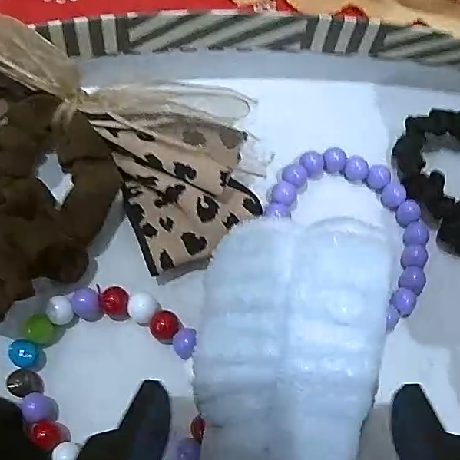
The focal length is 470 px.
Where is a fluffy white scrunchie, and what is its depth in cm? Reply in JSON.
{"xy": [295, 297], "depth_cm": 11.3}
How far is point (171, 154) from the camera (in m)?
0.145
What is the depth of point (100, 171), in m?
0.145
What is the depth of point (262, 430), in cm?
10.6
